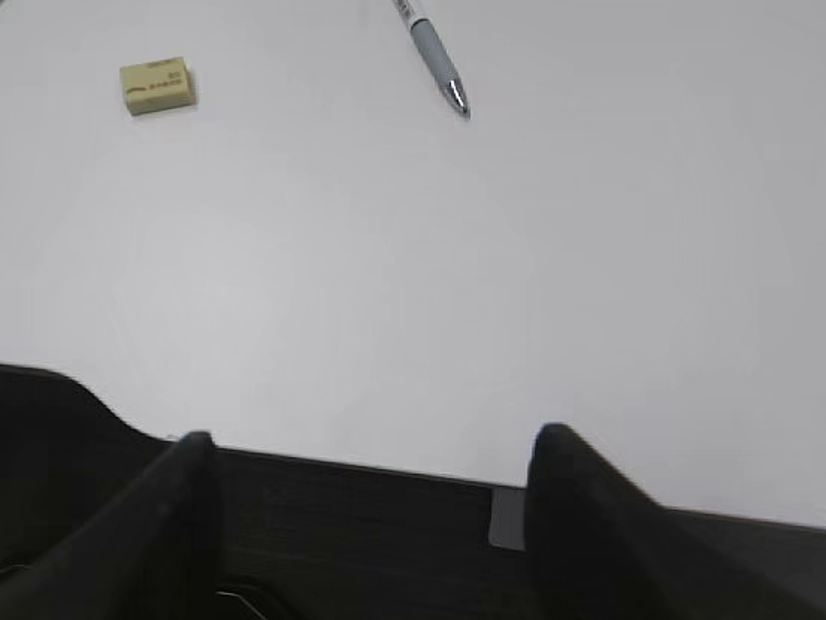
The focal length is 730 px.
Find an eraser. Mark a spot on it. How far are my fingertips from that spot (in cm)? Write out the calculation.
Where the fingertips would meet: at (378, 484), depth ≈ 12.1 cm
Eraser: at (154, 85), depth ≈ 36.0 cm
Forward = object depth - fingertip depth = 36.0 - 12.1 = 23.9 cm
Right of the fingertips ≈ -11.1 cm
Down from the fingertips ≈ -14.5 cm
Straight-line distance = √(forward² + right² + down²) = √(23.9² + (-11.1)² + (-14.5)²) = 30.1 cm
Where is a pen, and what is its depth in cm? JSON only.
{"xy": [417, 21], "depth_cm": 37.6}
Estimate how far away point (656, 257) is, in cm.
34.4
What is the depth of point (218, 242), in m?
0.347
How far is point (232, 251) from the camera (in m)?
0.345
